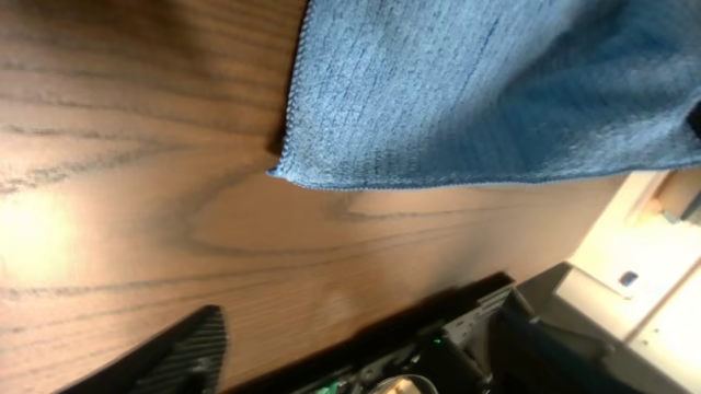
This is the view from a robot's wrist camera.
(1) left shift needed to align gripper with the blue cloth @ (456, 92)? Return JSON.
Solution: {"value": false}
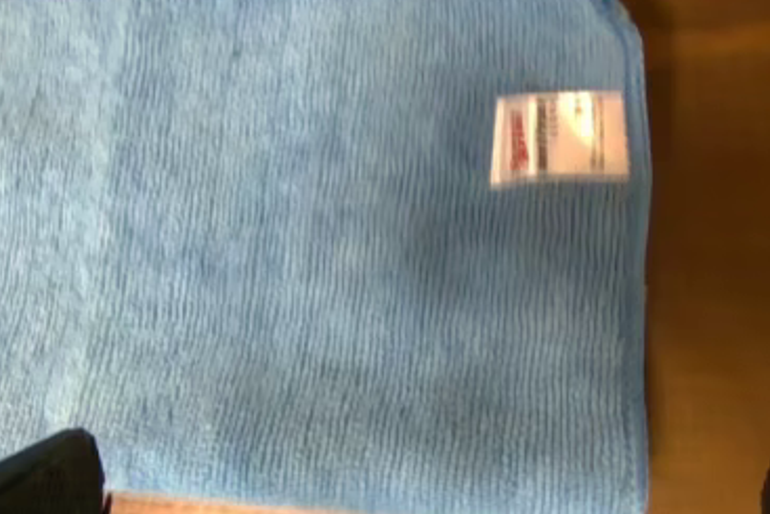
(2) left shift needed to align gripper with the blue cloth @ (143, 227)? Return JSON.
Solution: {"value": true}
